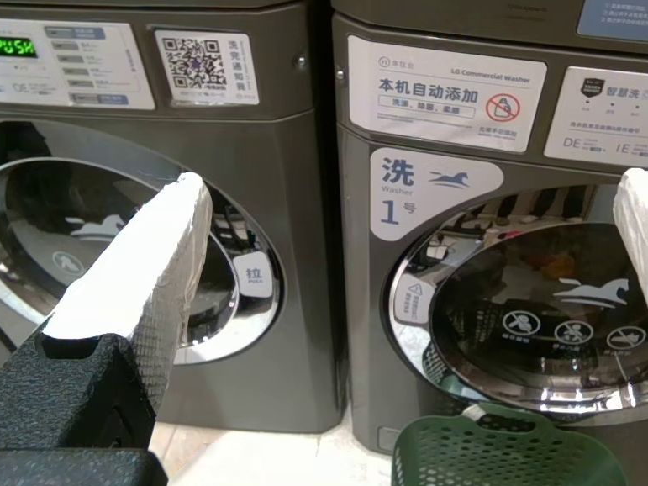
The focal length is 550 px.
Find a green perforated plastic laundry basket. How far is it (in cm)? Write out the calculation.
Pixel: (505, 455)
Edges: (393, 451), (612, 451)
Apparent span = 612 - 393 = 219 px
True span ~ 36.7 cm
Distance = focal length * true span / apparent span = 550 * 36.7 / 219 = 92.2 cm
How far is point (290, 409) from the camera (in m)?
1.14
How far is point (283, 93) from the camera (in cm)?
61.8
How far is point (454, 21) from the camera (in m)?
0.49
